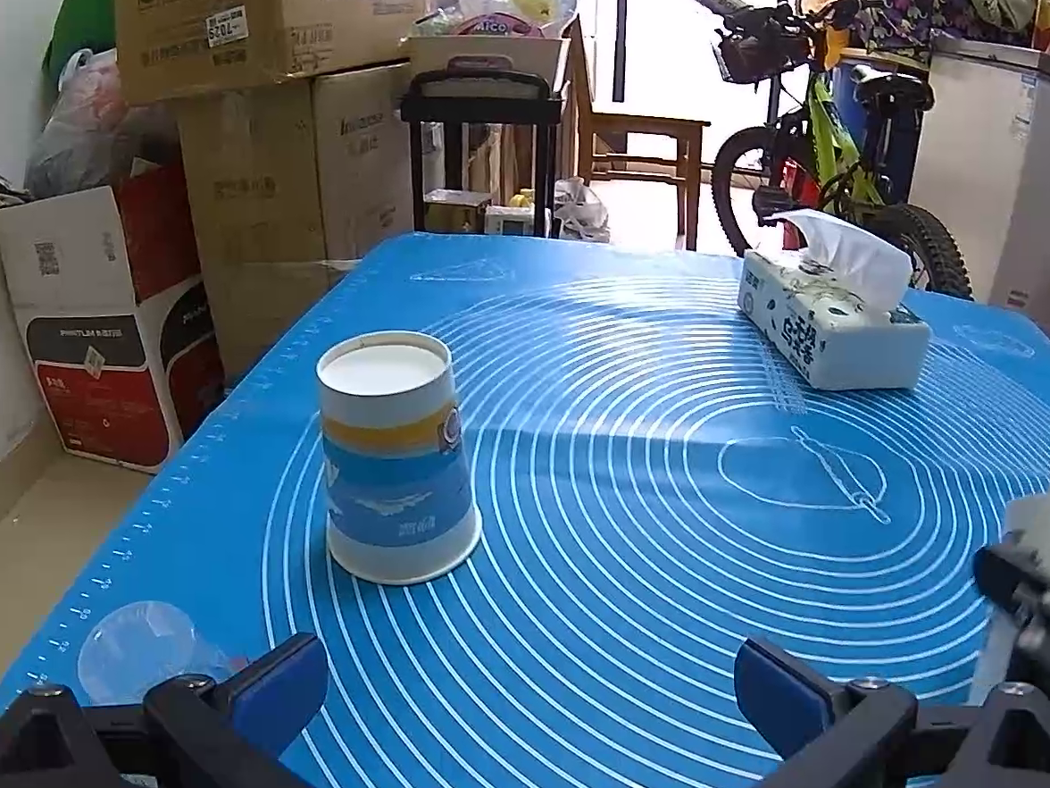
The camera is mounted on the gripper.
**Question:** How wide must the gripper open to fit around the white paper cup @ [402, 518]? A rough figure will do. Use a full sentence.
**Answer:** The white paper cup @ [402, 518] has a width of 53 millimetres.

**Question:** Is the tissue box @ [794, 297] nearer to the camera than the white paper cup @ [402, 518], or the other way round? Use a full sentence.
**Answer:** Of the white paper cup @ [402, 518] and the tissue box @ [794, 297], the lower depth value goes to the white paper cup.

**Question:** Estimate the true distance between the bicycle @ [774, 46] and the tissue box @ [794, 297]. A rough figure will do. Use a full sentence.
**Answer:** The Euclidean distance from the bicycle @ [774, 46] to the tissue box @ [794, 297] measures 1185 millimetres.

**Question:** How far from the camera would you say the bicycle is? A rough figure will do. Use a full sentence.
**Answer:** From the viewpoint of this photo, the bicycle is 1164 millimetres away.

